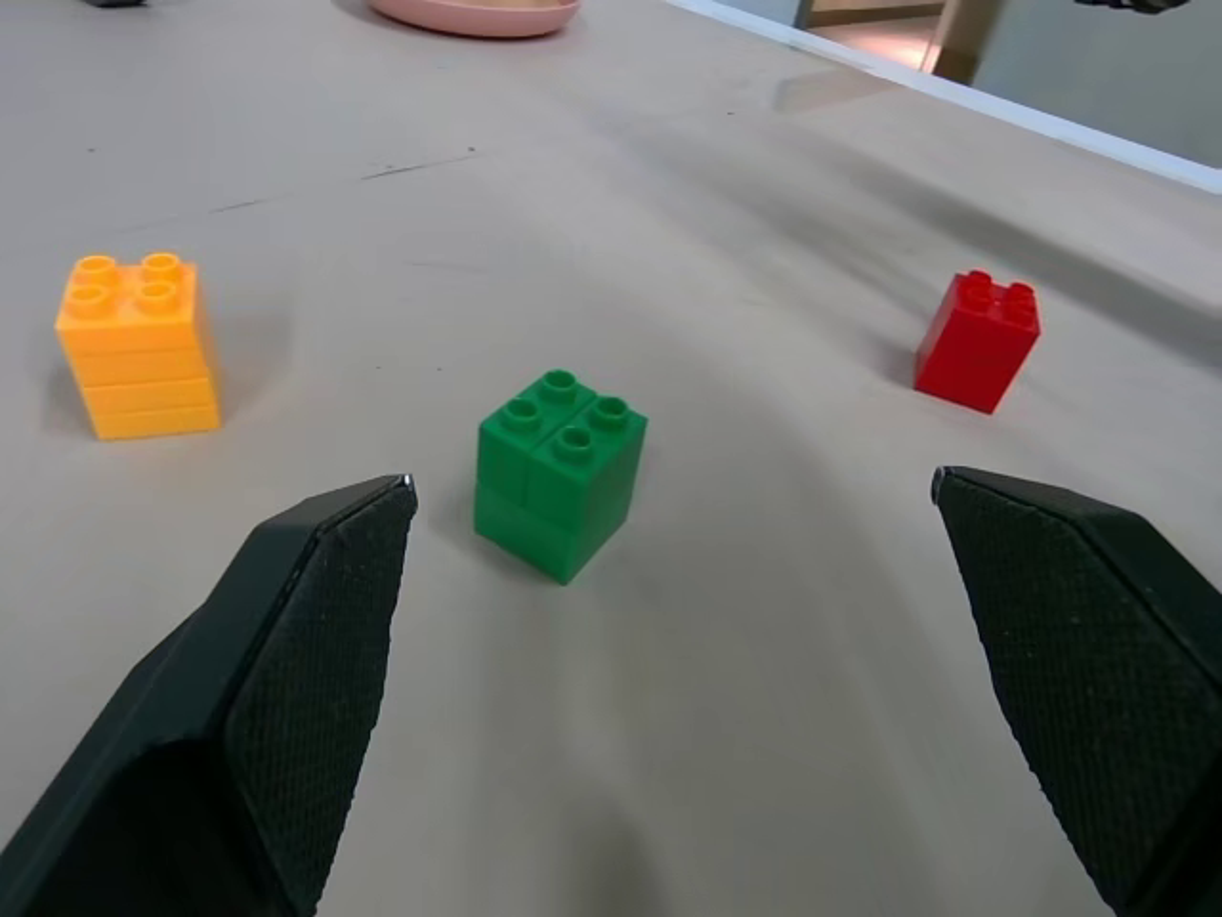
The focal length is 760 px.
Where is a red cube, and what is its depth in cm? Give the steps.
Pixel: (982, 335)
Edge pixels: (950, 399), (1006, 286)
Span in the image = √((1006 − 950)² + (399 − 286)²) = 126 px
Physical span ≈ 4.7 cm
Distance = focal length × physical span / span in the image = 760 × 4.7 / 126 = 28.3 cm
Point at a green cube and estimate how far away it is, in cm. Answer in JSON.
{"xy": [562, 447], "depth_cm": 18.0}
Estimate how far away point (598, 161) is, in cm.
42.8
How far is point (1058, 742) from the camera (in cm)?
7.5
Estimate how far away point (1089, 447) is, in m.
0.280
